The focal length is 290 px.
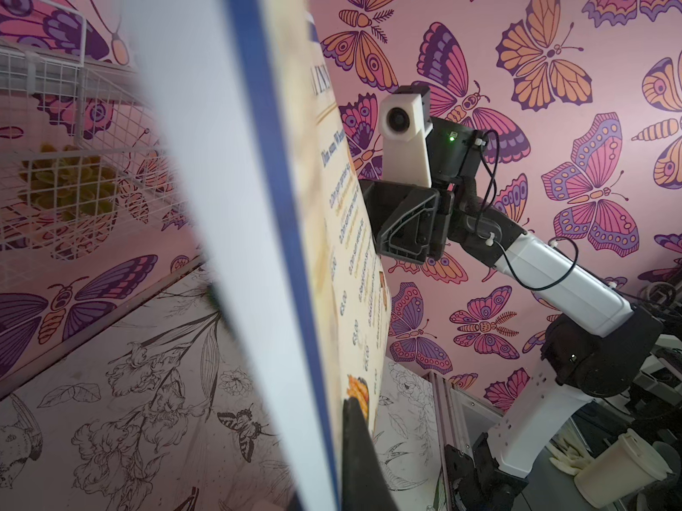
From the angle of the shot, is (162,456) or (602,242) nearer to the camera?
(162,456)

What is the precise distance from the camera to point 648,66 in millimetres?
523

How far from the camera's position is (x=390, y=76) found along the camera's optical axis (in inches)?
24.14

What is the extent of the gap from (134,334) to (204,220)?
0.627 metres

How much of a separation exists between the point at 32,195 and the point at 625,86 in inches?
37.80

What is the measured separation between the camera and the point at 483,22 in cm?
55.2

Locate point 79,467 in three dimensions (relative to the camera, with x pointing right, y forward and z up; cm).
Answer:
(-33.1, 37.1, -25.3)

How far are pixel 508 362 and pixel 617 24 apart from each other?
723mm

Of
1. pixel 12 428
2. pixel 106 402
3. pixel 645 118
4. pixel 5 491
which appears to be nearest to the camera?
pixel 5 491

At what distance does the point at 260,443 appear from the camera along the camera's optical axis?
1.612ft

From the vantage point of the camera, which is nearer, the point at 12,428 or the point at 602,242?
the point at 12,428

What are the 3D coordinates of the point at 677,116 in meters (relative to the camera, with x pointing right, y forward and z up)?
(0.644, 0.537, 0.249)

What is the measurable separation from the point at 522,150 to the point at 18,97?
2.575ft

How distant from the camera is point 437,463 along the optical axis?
62.0cm

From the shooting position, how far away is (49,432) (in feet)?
1.257

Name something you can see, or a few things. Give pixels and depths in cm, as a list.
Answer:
- narrow rack [59, 132]: 33.6 cm

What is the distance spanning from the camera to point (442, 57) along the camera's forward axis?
0.584 m

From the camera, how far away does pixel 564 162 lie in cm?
60.1
